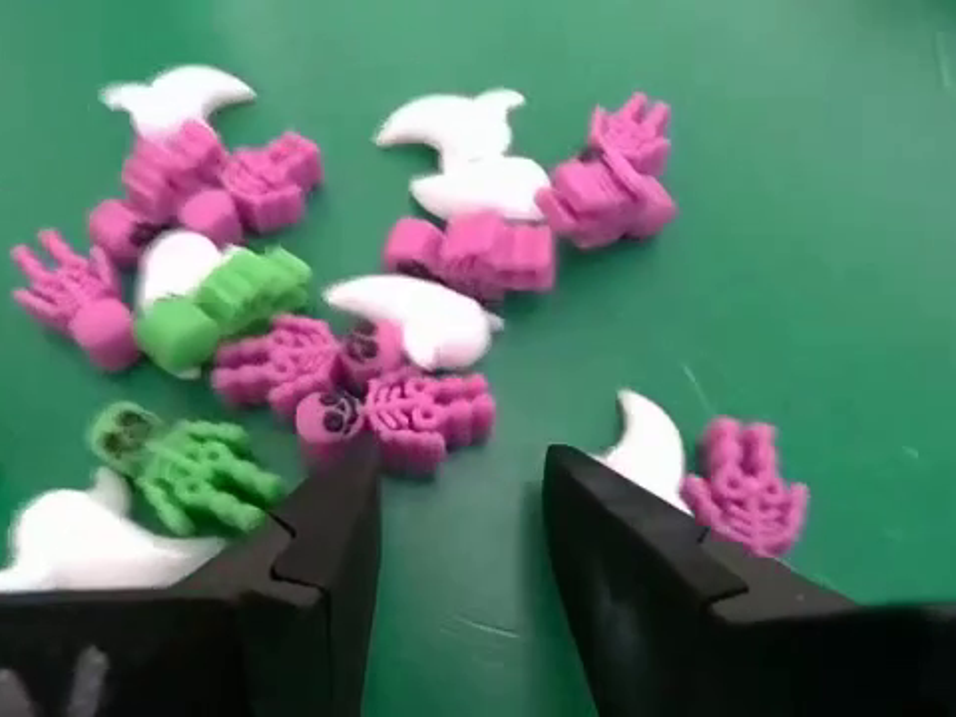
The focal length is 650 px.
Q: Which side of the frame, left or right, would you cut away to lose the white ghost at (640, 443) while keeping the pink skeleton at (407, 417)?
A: right
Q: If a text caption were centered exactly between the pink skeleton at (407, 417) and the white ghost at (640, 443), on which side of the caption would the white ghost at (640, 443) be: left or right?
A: right
